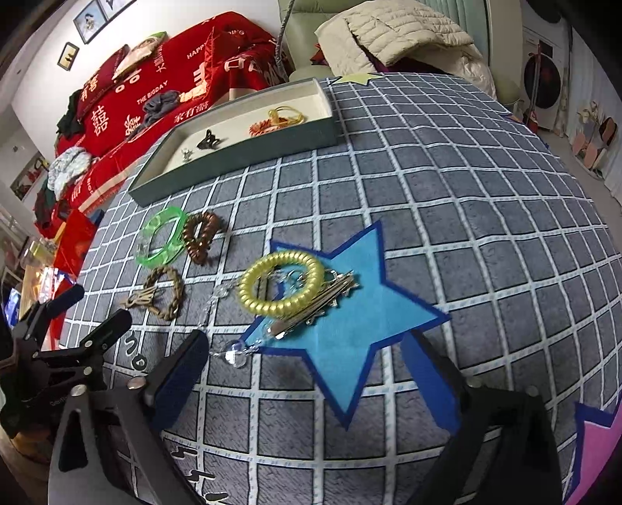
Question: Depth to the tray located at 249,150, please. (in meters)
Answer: 0.237 m

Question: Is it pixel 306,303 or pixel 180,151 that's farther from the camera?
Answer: Pixel 180,151

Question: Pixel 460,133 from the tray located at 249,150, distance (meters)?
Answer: 0.256 m

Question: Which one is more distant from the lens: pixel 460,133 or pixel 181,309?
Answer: Pixel 460,133

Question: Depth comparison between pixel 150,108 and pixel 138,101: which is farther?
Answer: Pixel 138,101

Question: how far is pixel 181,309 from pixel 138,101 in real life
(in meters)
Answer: 1.929 m

